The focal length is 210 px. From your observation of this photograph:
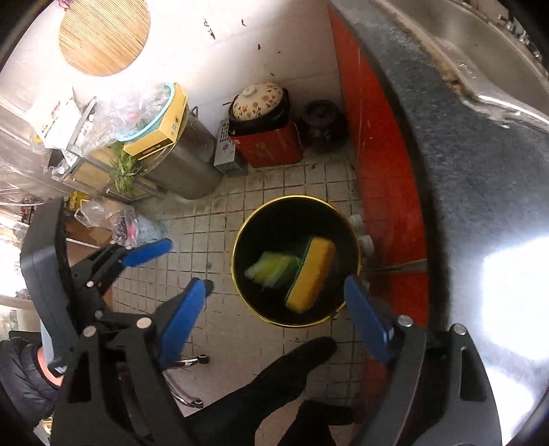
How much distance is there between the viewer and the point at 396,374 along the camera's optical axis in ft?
0.147

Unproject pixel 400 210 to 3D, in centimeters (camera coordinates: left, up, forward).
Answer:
(-17.4, 2.2, 25.6)

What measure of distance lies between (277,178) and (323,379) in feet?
3.045

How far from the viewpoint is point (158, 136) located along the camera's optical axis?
2.097 feet

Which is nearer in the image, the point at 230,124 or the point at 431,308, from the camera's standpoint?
the point at 431,308

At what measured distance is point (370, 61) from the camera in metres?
0.133

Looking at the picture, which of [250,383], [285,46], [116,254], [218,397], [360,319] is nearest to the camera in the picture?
[360,319]

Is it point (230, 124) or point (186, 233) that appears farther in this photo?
point (186, 233)

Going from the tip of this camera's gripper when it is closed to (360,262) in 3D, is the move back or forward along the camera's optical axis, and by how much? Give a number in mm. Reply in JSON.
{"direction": "forward", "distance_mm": 198}

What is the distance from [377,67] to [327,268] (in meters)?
0.277

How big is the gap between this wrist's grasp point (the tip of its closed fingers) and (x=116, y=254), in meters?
0.163

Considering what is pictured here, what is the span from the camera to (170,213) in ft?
3.719

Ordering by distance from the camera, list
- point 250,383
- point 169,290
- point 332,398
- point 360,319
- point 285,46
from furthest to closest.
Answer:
point 169,290
point 332,398
point 285,46
point 250,383
point 360,319

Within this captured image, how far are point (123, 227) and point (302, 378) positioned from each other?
1064 millimetres

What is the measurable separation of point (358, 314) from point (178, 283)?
1.100 m

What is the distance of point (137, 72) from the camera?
0.580 m

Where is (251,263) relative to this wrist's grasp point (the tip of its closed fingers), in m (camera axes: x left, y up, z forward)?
(0.055, -0.045, 0.326)

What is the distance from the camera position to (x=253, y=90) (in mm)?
694

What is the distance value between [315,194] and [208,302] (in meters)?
0.702

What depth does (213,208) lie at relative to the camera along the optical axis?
1.042 m

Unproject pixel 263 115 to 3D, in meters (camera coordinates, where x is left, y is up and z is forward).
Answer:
(0.046, 0.408, 0.700)

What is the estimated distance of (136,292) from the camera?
1099 millimetres

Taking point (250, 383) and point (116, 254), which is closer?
point (116, 254)

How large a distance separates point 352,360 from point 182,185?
1082 mm

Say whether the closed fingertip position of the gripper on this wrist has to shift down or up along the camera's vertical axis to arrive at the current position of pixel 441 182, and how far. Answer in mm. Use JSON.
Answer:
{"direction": "up", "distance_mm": 61}

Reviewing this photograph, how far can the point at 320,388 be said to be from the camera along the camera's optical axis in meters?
0.683

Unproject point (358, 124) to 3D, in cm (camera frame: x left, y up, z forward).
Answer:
(-23.5, 28.8, 51.4)
